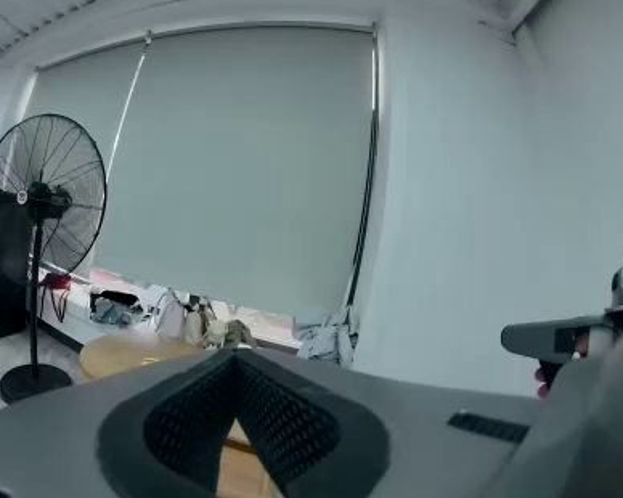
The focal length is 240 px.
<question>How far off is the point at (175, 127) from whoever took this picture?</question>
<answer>128.7 centimetres</answer>
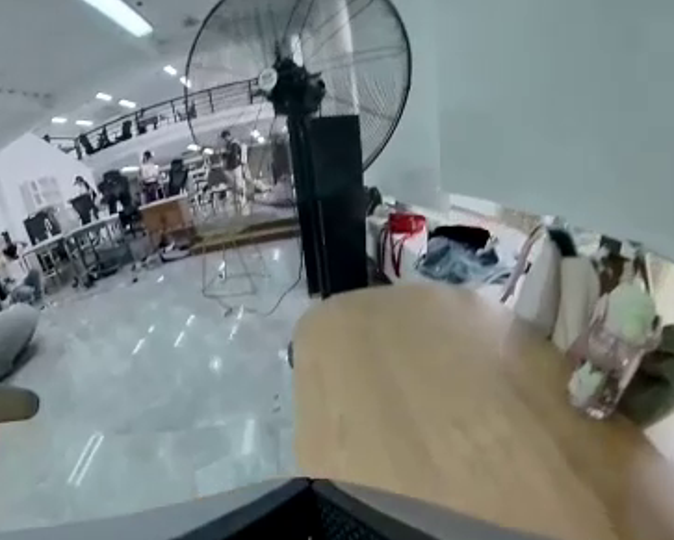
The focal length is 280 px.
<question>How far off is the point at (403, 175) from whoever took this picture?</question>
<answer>181.6 centimetres</answer>
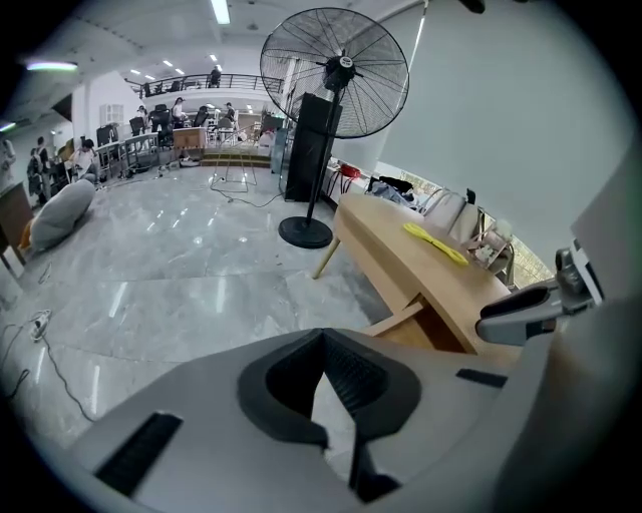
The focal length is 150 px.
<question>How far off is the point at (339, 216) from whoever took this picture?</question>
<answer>53.2 centimetres</answer>
